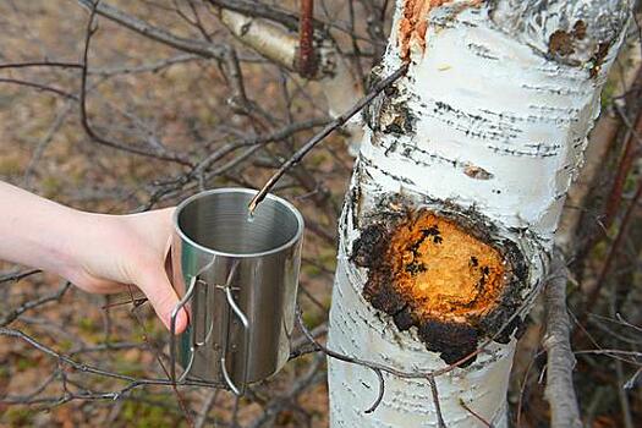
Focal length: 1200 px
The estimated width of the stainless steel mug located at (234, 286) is 2.8 inches.
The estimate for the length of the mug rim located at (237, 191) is 3.1 inches.
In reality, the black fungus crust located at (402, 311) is 4.3 inches wide.
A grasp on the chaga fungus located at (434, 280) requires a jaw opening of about 3.8 inches.
